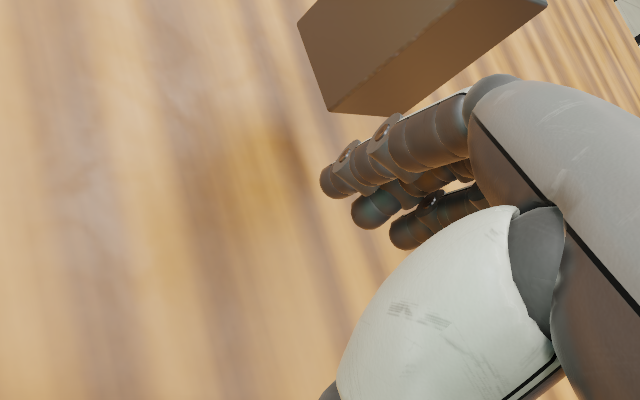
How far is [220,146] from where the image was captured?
285 mm

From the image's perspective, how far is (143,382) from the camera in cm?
21.5

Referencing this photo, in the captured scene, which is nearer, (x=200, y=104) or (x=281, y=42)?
(x=200, y=104)

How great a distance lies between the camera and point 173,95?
0.280 m

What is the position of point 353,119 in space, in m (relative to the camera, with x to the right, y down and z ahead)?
(0.020, -0.048, 0.358)

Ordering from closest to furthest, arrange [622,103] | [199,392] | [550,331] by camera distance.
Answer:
[550,331]
[199,392]
[622,103]

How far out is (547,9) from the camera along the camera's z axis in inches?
25.94

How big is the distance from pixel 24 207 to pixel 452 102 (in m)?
0.164

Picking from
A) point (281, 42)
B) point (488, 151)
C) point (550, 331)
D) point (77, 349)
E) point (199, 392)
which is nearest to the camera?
point (550, 331)

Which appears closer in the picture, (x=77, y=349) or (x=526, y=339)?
(x=526, y=339)

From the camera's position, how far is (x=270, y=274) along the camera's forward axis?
0.270 m

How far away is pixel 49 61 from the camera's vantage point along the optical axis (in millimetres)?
248

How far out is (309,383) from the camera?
25.8 cm

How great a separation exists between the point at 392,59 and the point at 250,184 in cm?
9.1

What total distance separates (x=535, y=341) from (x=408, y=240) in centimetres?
11.4

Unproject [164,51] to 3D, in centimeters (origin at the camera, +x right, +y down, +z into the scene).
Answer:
(-7.5, -7.1, 28.9)

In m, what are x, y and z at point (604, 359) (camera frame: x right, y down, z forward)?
(0.029, 0.016, 0.061)

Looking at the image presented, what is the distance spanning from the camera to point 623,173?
7.2 cm

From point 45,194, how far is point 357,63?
0.135m

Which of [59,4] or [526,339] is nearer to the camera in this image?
[526,339]

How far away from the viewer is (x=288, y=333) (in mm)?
263

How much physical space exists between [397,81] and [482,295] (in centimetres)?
20.0
